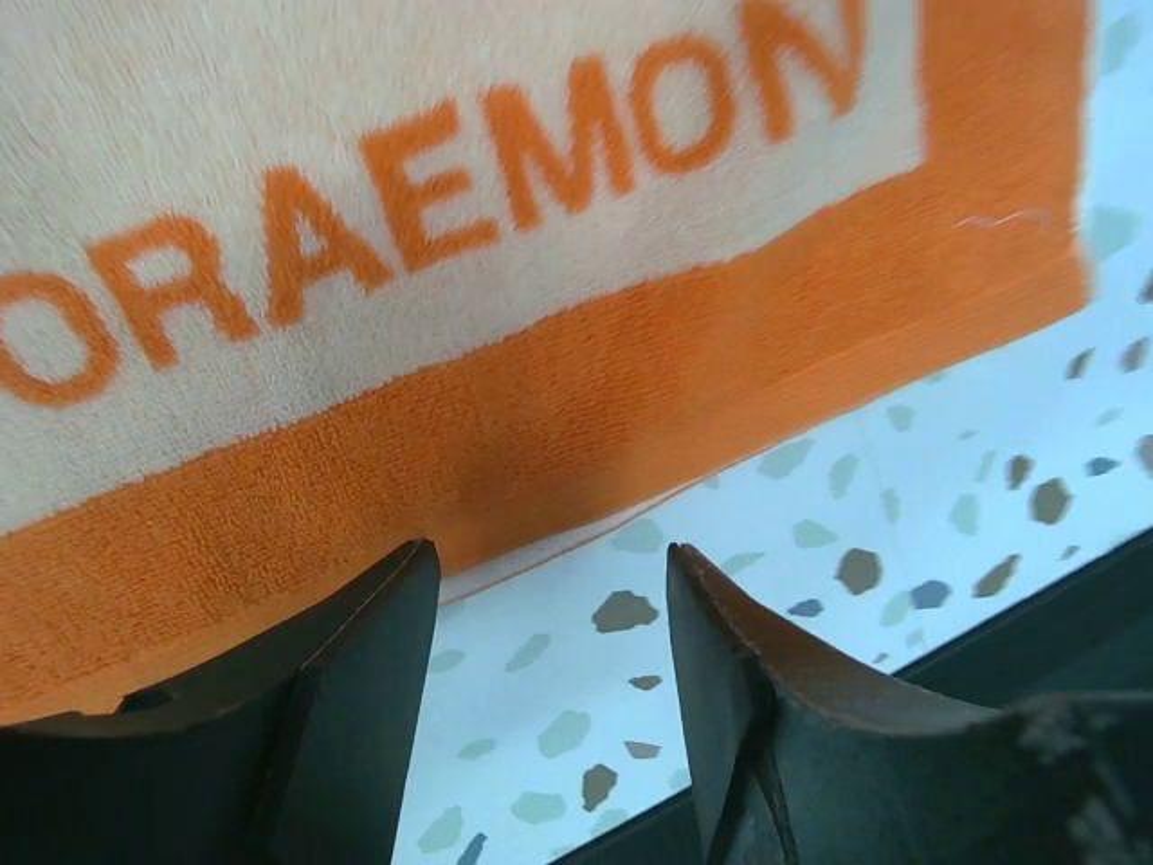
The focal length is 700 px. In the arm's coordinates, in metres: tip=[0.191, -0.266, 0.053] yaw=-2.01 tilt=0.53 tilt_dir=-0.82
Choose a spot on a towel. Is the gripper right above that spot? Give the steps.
Towel: at (366, 274)
Where the gripper would land: (530, 500)
Offset right in the picture ≈ -0.034 m
Offset up in the picture ≈ 0.055 m
Picture right, in the arm's axes = (cos(yaw), sin(yaw)) = (cos(-2.01), sin(-2.01)) = (-0.425, -0.905)
Picture up, in the arm's axes = (-sin(yaw), cos(yaw)) = (0.905, -0.425)
Move = offset right * picture right + offset up * picture up = -0.034 * (-0.425, -0.905) + 0.055 * (0.905, -0.425) = (0.064, 0.007) m
Goal = tip + move = (0.191, -0.266) + (0.064, 0.007) = (0.255, -0.259) m
Distance to move = sqrt(0.064^2 + 0.007^2) = 0.064 m
Lined up (within 0.02 m)? 0.064 >= 0.02, so no
